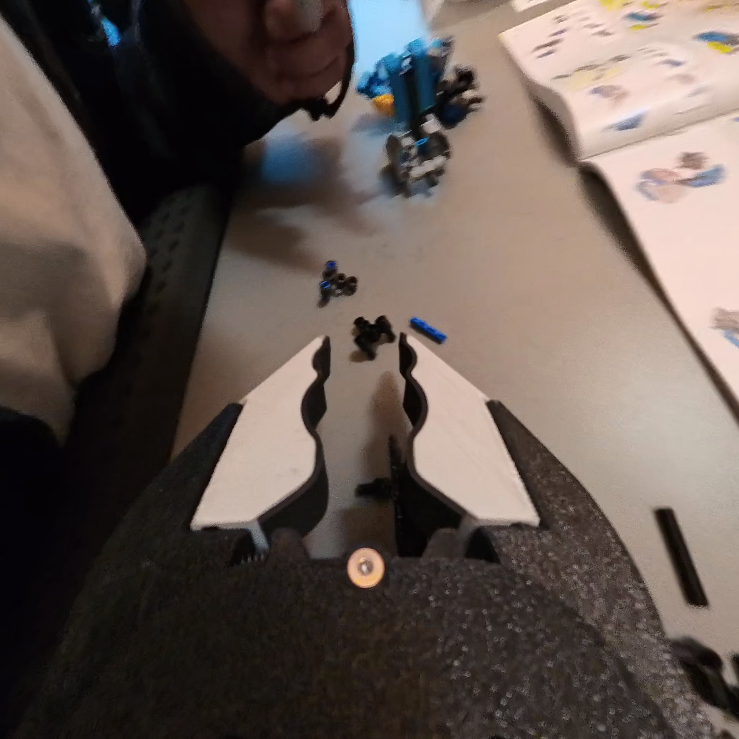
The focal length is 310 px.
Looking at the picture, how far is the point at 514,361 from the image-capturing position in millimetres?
162

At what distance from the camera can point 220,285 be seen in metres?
0.253

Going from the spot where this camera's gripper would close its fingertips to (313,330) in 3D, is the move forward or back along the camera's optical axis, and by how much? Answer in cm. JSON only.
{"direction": "forward", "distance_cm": 5.6}

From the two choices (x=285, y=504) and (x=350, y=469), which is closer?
(x=285, y=504)

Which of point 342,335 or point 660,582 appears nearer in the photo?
point 660,582

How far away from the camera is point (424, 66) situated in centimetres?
17.9

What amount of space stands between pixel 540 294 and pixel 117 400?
10.71 inches

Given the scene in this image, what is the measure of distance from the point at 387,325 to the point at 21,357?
200mm

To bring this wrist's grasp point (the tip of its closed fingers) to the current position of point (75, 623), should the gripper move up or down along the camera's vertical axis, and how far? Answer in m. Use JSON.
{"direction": "down", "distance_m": 0.055}

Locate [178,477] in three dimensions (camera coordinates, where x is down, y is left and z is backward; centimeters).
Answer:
(2.5, 4.4, -7.1)

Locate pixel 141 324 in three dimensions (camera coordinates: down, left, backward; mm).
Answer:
(-34, 169, -230)

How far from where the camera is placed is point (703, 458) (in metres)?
0.124

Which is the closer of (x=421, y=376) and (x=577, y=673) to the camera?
(x=577, y=673)

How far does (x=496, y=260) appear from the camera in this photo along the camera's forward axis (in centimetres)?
18.9

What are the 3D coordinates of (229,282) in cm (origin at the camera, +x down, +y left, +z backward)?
(-7.1, 11.4, -25.2)

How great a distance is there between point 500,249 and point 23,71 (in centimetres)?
29.6

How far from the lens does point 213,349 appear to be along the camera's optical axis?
0.747 feet

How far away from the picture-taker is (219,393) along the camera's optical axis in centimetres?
20.9

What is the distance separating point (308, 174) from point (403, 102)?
116 mm

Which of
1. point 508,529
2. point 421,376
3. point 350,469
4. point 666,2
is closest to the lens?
point 508,529

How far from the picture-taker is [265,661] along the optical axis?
0.137 feet

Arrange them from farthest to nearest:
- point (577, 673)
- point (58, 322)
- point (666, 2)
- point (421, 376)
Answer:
point (666, 2)
point (58, 322)
point (421, 376)
point (577, 673)

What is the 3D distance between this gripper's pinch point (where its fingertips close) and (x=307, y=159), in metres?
0.234

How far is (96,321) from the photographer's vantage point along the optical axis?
20.6cm

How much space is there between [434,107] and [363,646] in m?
0.327

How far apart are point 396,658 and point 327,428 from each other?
0.138 m

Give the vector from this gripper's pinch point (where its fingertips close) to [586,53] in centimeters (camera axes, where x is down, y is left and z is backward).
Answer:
(-21.6, -15.9, -7.4)
